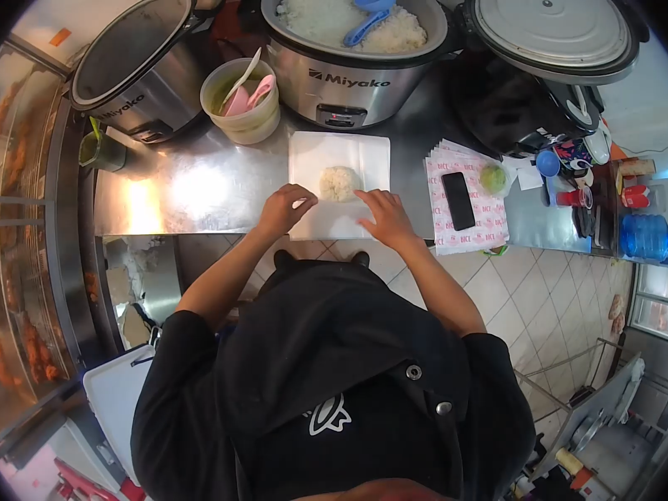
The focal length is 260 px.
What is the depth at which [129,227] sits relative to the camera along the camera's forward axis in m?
0.596

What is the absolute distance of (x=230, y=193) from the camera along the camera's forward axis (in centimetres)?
61.9

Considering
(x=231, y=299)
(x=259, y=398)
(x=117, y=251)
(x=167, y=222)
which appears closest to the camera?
(x=259, y=398)

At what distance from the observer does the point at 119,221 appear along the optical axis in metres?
0.588

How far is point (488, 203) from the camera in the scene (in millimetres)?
680

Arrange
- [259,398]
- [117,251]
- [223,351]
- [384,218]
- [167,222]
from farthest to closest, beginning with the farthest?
[117,251] → [167,222] → [384,218] → [223,351] → [259,398]

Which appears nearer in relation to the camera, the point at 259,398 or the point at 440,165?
the point at 259,398

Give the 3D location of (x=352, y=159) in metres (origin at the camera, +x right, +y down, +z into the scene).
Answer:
(0.047, -0.238, 0.639)

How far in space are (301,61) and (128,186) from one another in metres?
0.628

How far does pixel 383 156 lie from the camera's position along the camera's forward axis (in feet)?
2.119

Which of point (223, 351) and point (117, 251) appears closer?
point (223, 351)

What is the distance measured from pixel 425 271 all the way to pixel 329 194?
290 millimetres

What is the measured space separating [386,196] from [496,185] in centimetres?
37.3

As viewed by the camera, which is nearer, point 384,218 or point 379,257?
point 384,218

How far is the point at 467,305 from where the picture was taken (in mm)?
420

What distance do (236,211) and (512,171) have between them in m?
0.875

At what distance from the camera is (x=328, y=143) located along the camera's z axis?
0.629 meters

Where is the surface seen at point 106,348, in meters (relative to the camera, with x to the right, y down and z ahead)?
(-0.795, 0.330, 0.579)

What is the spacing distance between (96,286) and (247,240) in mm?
681

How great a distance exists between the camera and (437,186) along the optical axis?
2.202 ft

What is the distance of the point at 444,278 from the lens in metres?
0.468

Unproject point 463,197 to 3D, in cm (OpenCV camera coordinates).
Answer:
(37.6, -15.8, 67.0)

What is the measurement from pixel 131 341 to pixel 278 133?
1630mm
